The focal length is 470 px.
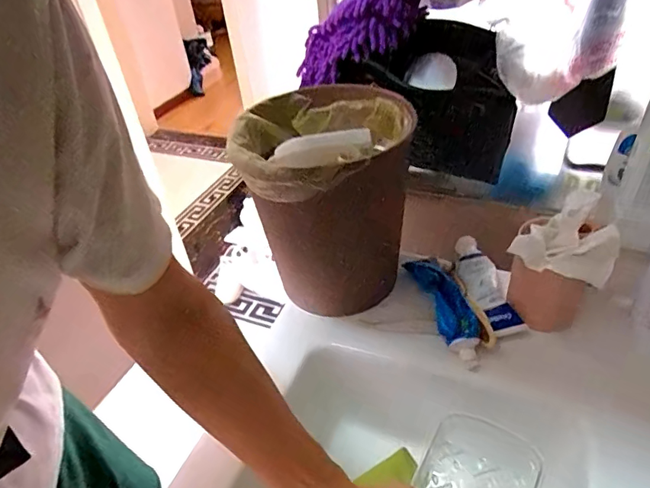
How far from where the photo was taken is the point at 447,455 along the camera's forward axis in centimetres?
48.8

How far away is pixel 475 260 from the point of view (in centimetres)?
64.1

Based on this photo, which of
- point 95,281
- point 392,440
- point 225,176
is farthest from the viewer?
point 225,176

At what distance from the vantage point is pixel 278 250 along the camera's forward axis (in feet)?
2.032

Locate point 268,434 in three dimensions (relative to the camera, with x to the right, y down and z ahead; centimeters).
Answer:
(-4.9, 16.4, 40.7)

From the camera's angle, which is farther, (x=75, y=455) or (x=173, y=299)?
(x=75, y=455)

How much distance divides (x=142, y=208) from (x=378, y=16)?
0.417m

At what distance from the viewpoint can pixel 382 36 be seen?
579 millimetres

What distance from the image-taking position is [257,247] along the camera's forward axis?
201.7 cm

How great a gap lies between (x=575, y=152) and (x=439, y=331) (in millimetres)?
335

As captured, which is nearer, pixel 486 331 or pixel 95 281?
pixel 95 281

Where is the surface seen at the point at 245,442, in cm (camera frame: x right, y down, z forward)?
(-6.7, 16.8, 40.2)

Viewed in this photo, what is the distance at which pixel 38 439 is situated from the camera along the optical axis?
0.436m

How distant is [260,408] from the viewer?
16.04 inches

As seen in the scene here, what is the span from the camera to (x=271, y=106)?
23.29 inches

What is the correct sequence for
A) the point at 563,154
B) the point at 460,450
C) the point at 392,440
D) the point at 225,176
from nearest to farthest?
the point at 460,450 < the point at 392,440 < the point at 563,154 < the point at 225,176

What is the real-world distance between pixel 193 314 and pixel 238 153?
0.178 metres

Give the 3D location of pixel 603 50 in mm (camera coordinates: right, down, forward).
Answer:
(276, -192, 470)

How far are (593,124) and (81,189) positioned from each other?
0.623m

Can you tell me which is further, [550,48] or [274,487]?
[550,48]

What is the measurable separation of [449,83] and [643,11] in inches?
9.64

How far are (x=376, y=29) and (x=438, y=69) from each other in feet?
0.301

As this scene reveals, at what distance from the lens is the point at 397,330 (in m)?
0.598
